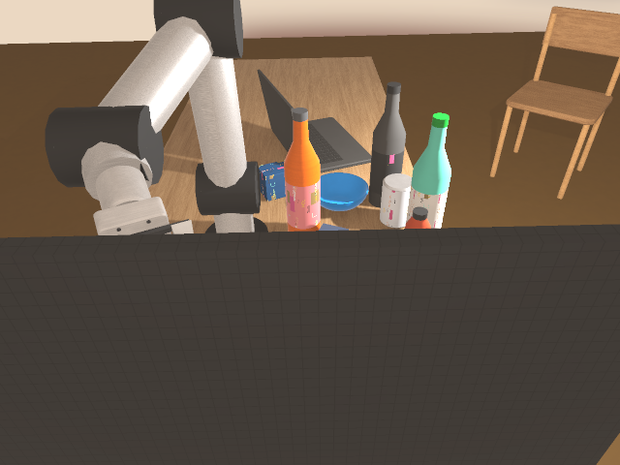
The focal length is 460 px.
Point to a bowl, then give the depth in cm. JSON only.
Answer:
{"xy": [342, 191], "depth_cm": 121.0}

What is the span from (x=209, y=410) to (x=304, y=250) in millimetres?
212

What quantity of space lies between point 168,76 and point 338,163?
2.367 feet

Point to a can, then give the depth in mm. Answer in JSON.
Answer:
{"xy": [395, 200], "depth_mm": 1042}

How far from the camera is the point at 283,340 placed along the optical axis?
1.217ft

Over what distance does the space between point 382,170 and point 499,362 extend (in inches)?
29.53

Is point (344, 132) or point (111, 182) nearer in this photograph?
point (111, 182)

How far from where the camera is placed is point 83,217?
2.479 metres

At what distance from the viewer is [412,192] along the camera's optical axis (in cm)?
96.2

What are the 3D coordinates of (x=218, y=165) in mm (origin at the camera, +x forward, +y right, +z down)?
(876, -173, -127)

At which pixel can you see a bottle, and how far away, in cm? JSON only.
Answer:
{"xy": [432, 174], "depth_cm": 90.8}

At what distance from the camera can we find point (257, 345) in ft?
1.228

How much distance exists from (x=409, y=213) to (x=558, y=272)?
2.198 feet

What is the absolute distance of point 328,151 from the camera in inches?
54.13

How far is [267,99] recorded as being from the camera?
4.585 feet

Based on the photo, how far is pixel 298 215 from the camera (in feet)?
3.318

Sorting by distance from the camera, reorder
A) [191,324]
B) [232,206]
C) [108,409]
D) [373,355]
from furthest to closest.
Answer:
1. [232,206]
2. [108,409]
3. [373,355]
4. [191,324]

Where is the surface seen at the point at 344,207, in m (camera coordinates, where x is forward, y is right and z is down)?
(1.108, 0.082, -0.059)

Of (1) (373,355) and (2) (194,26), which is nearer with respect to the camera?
(1) (373,355)

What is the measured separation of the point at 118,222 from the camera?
536 mm
